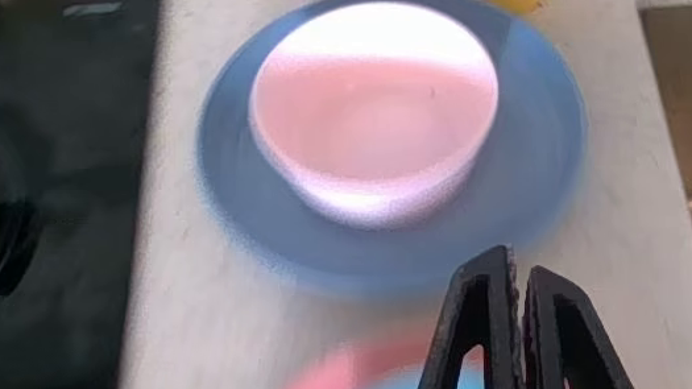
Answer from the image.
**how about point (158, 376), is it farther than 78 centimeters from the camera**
no

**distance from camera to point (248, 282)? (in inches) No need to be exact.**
17

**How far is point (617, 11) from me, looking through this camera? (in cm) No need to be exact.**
53

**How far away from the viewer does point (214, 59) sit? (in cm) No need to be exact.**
54

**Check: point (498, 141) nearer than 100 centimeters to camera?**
yes

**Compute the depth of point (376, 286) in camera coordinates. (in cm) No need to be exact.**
41

